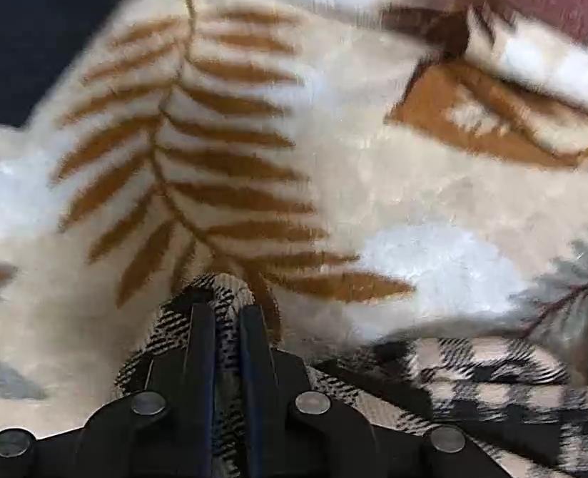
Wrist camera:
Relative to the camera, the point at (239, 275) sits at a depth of 157 millimeters.
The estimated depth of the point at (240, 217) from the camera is 165 millimeters.
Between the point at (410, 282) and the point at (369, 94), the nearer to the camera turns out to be the point at (410, 282).
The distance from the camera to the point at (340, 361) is 148 millimeters.
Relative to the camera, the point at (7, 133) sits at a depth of 165 millimeters.
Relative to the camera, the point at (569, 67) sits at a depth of 173 millimeters.
